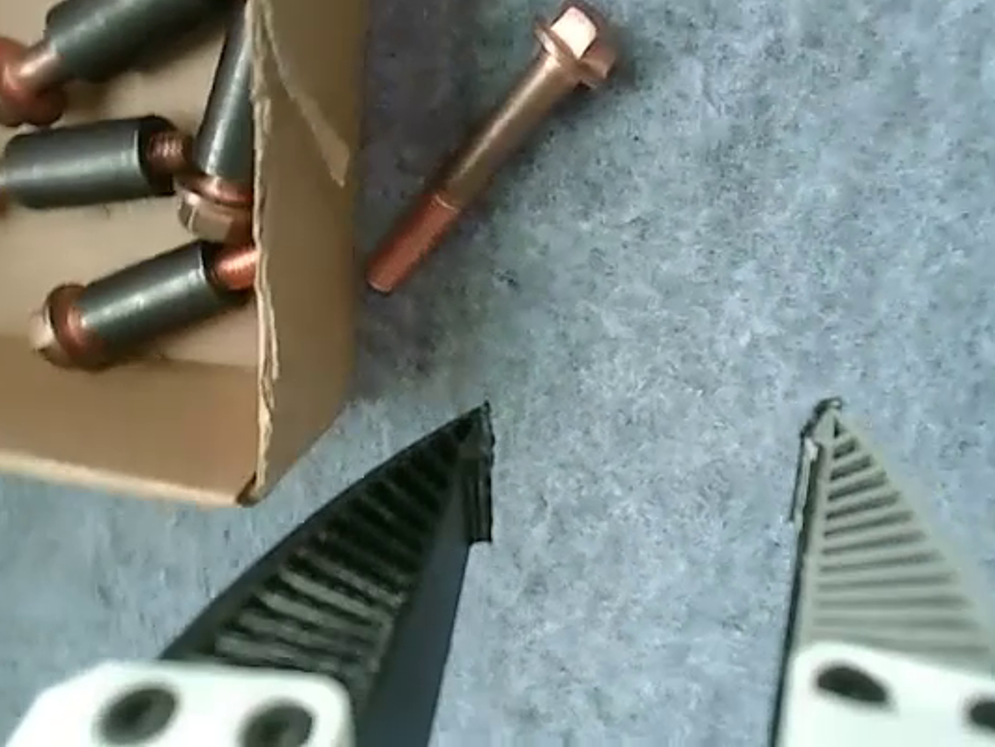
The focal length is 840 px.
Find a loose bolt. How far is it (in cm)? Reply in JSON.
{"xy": [488, 150], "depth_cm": 17.3}
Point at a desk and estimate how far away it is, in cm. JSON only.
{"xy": [880, 131], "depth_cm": 16.7}
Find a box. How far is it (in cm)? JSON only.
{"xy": [310, 131], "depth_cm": 15.7}
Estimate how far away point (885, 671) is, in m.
0.07
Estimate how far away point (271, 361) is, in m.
0.15
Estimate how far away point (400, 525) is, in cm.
10.2
